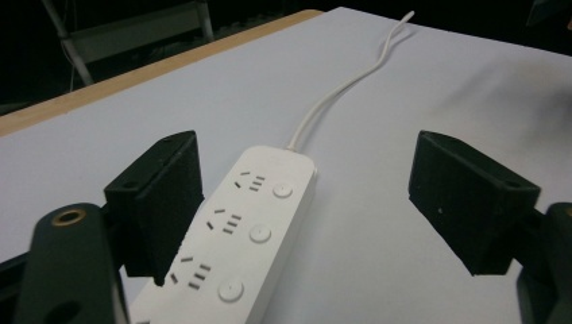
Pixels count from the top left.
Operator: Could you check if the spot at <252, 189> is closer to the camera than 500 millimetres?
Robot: Yep.
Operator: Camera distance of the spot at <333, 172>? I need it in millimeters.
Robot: About 293 millimetres.
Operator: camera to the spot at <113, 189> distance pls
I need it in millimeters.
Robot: I'd estimate 70 millimetres.
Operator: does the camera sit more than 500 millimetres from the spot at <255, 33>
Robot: Yep.
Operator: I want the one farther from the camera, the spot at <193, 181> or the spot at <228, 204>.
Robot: That's the spot at <228, 204>.
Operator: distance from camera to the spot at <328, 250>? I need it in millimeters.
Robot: Close to 229 millimetres.
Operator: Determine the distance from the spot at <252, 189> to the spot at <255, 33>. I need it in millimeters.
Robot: 498 millimetres or so.
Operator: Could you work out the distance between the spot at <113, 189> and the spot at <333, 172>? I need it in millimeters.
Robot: Estimated: 240 millimetres.
